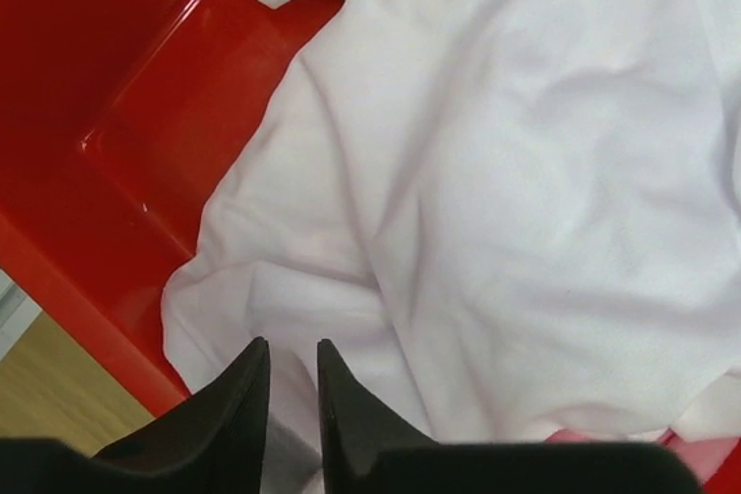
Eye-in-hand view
### If the red plastic bin at x=70, y=100 were dragged vertically to the bottom of the photo, would the bottom-right quarter contain it?
no

### To move the red plastic bin at x=70, y=100 closer to the middle of the picture, which way would it have to go, right or left?
right

